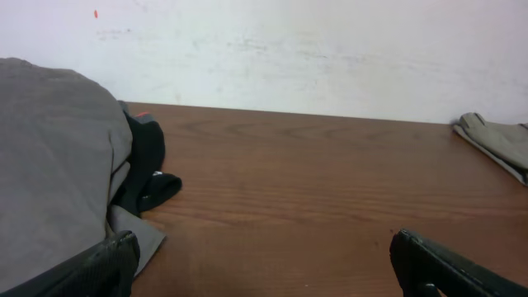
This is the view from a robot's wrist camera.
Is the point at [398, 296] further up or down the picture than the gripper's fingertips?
Down.
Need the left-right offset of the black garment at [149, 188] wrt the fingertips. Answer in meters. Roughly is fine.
Left 0.14 meters.
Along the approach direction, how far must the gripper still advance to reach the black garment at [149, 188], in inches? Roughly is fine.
8 inches.
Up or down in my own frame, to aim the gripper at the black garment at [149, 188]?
Down.
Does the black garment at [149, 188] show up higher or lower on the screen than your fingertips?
Higher.
